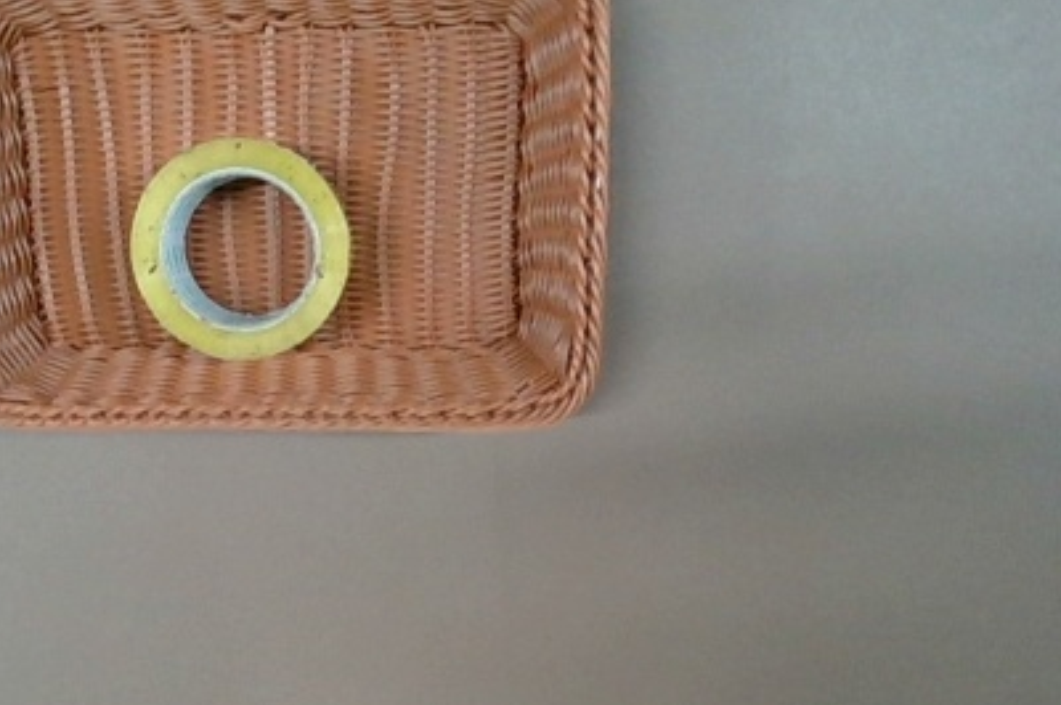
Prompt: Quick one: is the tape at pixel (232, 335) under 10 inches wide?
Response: Yes

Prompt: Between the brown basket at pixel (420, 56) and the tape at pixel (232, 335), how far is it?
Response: 7.1 inches

